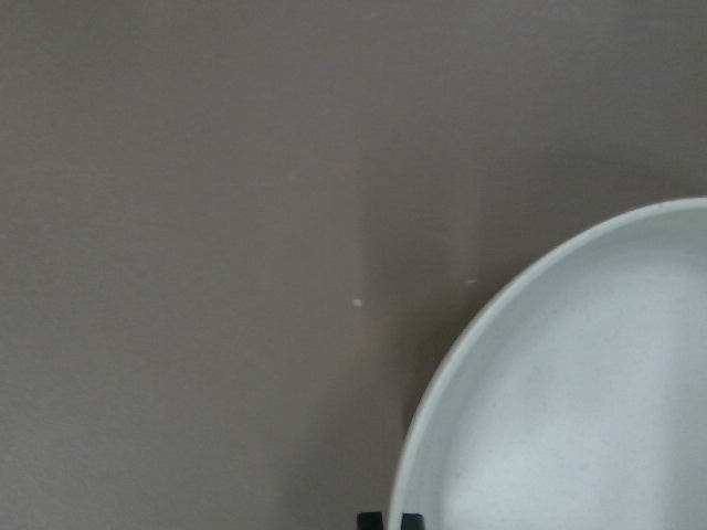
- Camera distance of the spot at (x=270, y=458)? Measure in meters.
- about 0.197m
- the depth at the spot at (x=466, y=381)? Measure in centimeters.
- about 16.8cm
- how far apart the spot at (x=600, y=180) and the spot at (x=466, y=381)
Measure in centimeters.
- about 10.1cm
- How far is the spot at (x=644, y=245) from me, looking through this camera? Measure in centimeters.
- about 17.0cm
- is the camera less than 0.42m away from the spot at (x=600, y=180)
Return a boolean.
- true
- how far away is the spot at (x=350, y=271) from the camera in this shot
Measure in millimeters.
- about 191mm
